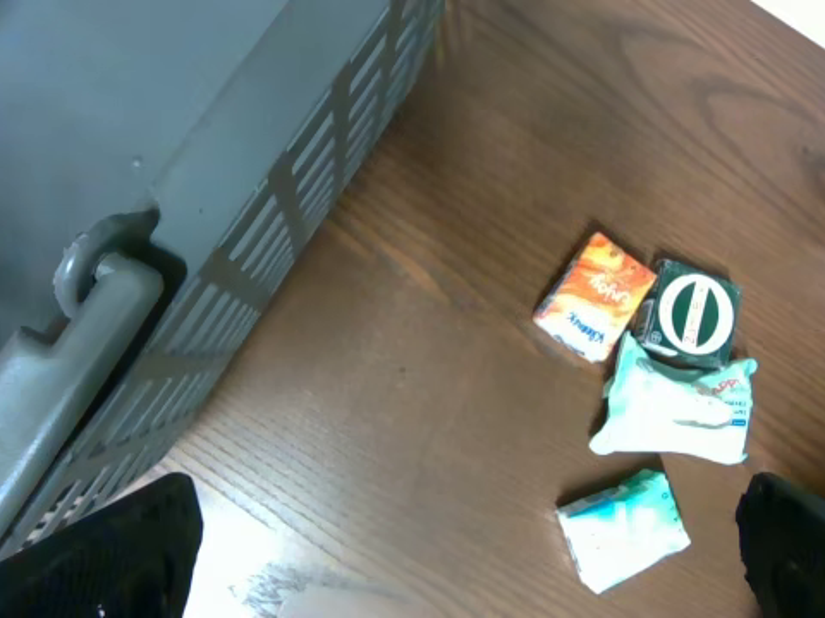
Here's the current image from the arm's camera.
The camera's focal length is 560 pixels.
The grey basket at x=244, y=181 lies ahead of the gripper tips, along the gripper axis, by 3.8 centimetres.
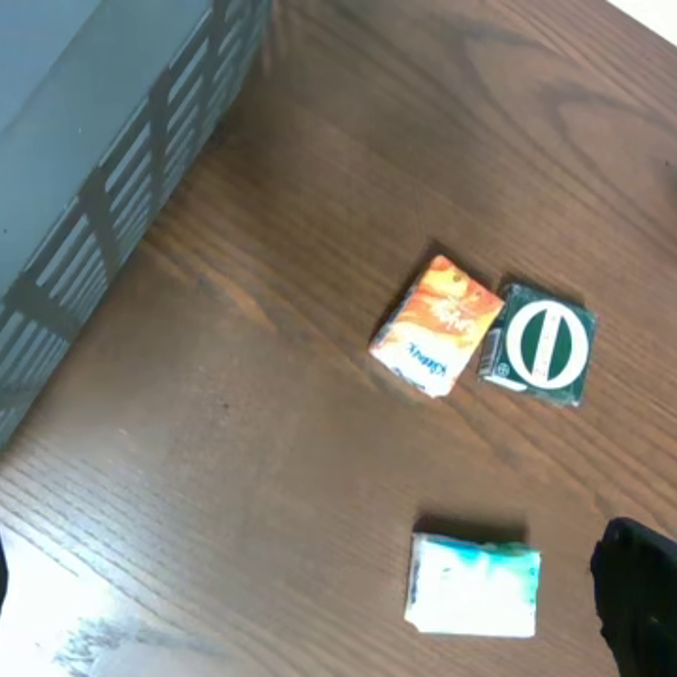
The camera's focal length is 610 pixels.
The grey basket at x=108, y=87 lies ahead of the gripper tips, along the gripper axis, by 12.4 centimetres.
